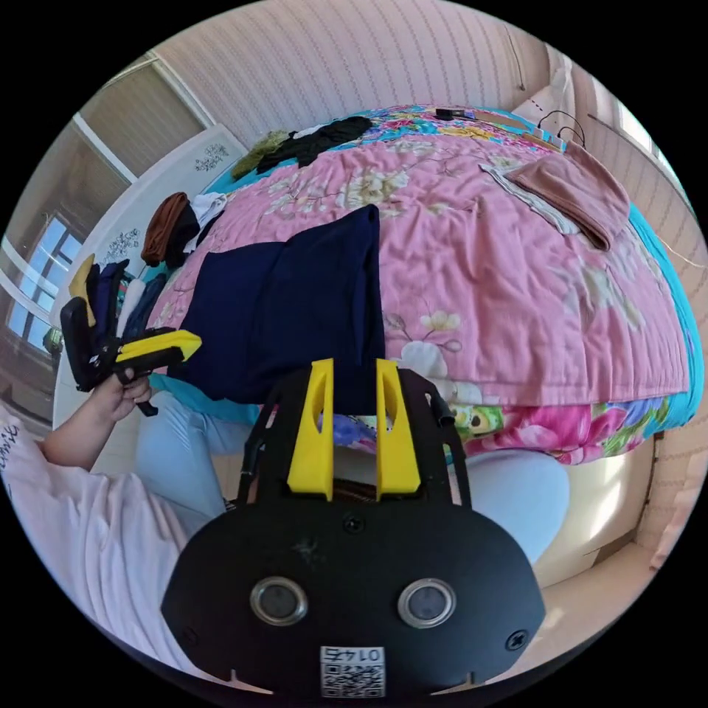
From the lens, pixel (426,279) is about 21 cm away.
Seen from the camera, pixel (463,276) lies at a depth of 19 cm.
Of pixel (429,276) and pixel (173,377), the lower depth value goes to pixel (429,276).
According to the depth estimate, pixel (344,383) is 21 cm from the camera.
